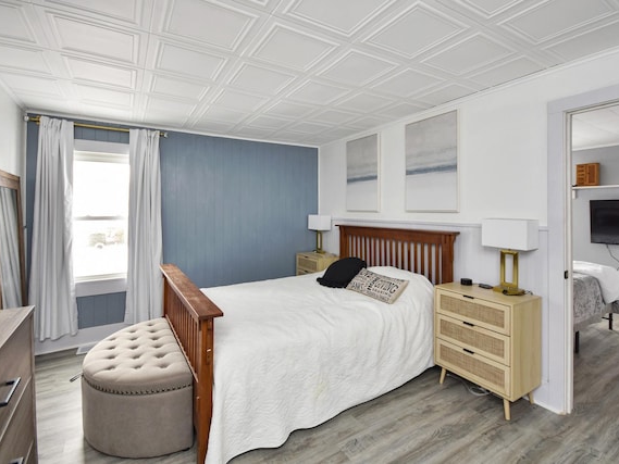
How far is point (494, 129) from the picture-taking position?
274 centimetres

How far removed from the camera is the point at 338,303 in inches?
112

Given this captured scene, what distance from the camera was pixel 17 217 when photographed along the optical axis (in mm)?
3119

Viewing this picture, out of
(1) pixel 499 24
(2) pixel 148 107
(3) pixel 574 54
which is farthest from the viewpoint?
(2) pixel 148 107

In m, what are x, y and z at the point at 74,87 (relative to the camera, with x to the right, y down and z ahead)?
(-1.88, -1.16, 2.77)

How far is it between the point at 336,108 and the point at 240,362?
2.43 meters

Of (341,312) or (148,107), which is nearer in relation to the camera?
(341,312)

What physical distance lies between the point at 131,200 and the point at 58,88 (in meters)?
1.28

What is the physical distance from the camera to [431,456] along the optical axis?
6.39ft

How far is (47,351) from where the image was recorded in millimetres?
3515

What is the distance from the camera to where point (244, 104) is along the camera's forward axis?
3162mm

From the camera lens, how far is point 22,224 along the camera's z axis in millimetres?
3172

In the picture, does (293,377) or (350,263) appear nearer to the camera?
(293,377)

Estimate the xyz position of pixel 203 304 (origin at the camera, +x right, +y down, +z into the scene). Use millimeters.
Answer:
(-608, 423, 1972)

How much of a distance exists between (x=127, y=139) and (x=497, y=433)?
4.36m

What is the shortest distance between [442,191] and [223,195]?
267cm

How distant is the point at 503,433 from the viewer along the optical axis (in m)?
2.14

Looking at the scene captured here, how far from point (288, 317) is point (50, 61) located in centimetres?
238

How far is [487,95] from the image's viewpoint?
277 centimetres

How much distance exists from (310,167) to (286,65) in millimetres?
2719

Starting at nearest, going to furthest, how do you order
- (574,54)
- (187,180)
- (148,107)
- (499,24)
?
(499,24) → (574,54) → (148,107) → (187,180)

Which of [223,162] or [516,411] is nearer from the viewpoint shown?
[516,411]

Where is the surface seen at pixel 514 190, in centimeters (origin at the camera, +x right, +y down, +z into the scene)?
(163, -33, 262)
